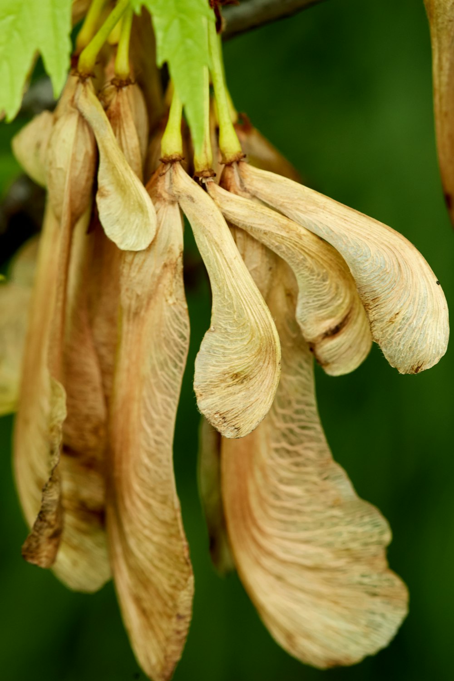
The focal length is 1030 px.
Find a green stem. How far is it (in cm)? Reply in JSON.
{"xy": [222, 101], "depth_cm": 9.5}
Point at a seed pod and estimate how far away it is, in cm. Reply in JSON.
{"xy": [305, 522], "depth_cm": 10.6}
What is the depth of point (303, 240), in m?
0.092
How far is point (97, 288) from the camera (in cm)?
10.4
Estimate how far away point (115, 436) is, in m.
0.101
